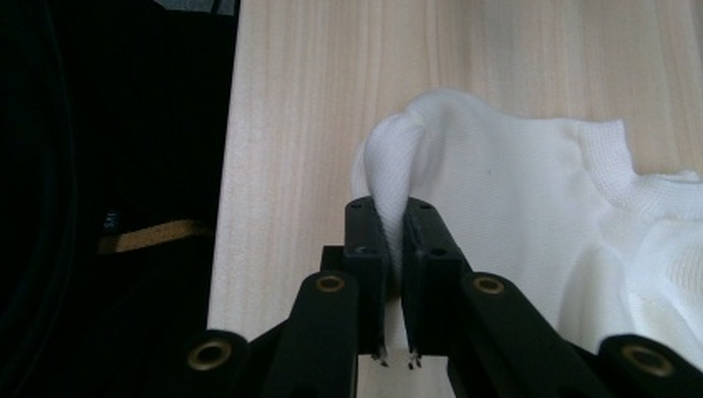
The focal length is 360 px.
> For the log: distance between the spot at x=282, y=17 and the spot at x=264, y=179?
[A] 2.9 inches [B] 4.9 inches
[A]
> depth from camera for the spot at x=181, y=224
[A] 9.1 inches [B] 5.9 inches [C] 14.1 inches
[A]
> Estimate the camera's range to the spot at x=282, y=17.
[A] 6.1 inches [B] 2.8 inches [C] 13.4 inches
[A]
